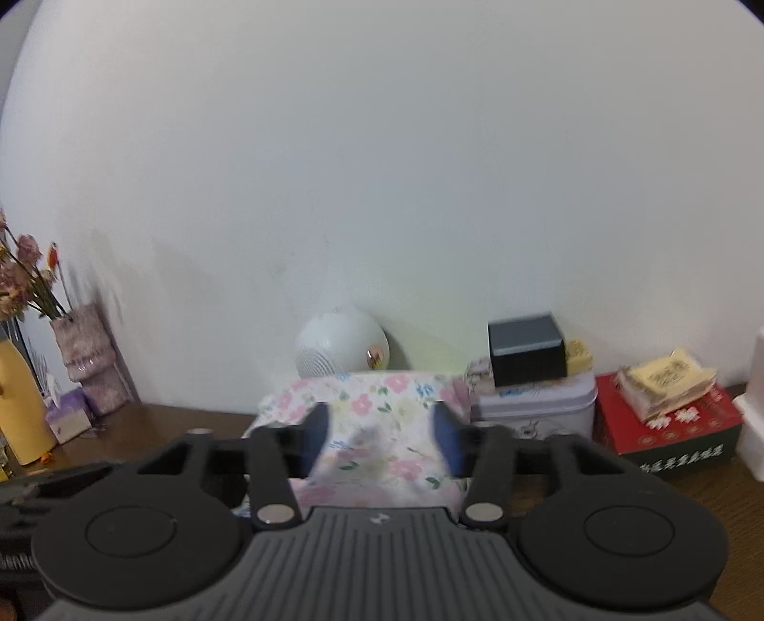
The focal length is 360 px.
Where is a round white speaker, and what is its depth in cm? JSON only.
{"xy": [342, 346], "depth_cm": 27.0}
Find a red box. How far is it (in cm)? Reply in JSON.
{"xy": [669, 424], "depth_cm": 16.1}
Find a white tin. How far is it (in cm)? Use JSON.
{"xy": [539, 406], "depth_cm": 20.9}
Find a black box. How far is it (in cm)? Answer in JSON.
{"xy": [525, 348], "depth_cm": 21.4}
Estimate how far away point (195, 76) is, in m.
0.32
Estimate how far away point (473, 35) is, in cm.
20.7
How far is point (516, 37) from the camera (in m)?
0.19
